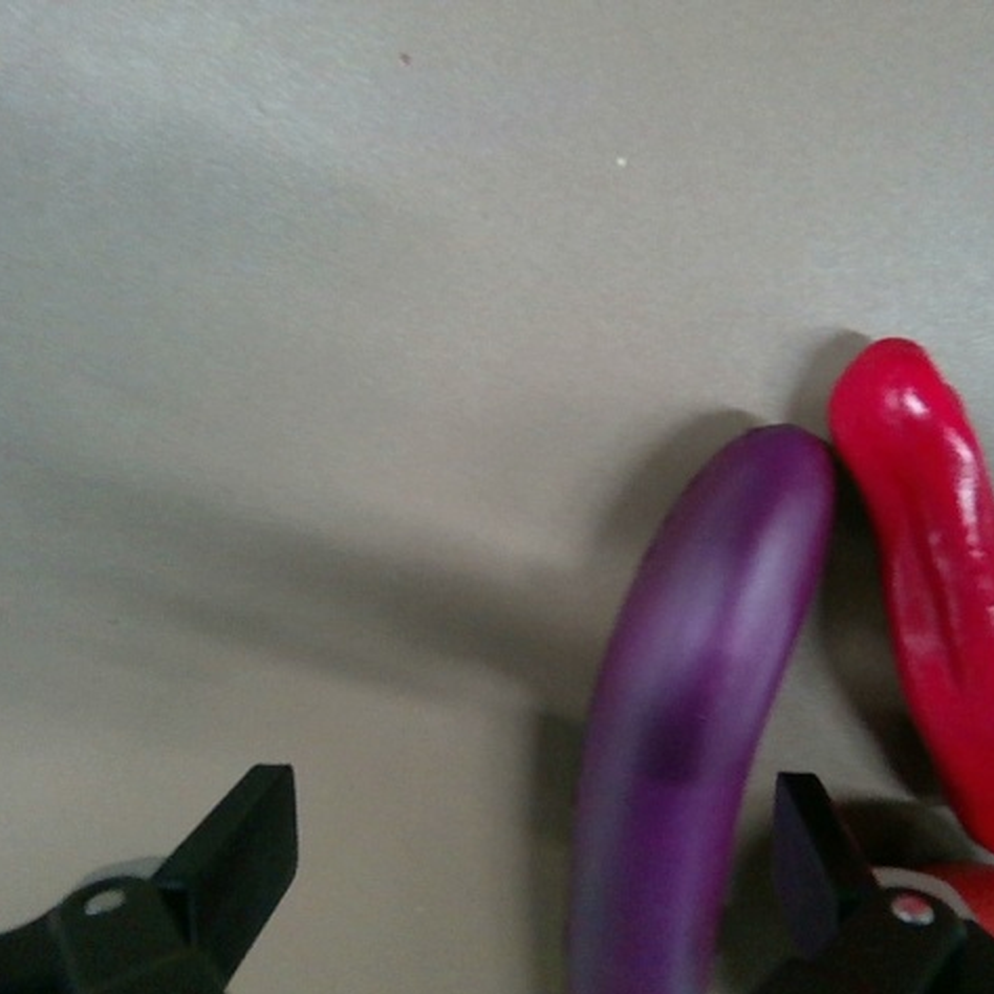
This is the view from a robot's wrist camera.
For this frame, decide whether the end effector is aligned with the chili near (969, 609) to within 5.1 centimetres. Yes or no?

no

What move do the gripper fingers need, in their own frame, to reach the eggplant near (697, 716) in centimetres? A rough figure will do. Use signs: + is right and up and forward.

[3, 2, 1]

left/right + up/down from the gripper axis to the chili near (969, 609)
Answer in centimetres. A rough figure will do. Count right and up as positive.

[9, 4]

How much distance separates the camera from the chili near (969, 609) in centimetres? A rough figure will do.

17

